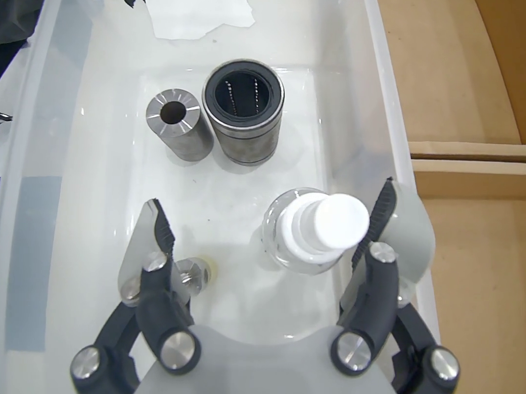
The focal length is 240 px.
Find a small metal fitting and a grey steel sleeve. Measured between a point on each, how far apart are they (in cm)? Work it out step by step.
Small metal fitting: pixel (194, 276), depth ≈ 14.6 cm
Grey steel sleeve: pixel (177, 124), depth ≈ 16.1 cm
Difference across the image ≈ 10.1 cm
Depth difference = 16.1 − 14.6 = 1.5 cm
Straight-line distance = √(difference across the image² + depth difference²) = √(10.1² + 1.5²) = 10.2 cm
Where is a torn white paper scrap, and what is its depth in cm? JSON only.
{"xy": [197, 2], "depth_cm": 16.3}
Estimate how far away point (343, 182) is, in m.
0.184
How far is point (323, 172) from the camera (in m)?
0.210
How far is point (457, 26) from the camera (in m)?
0.251
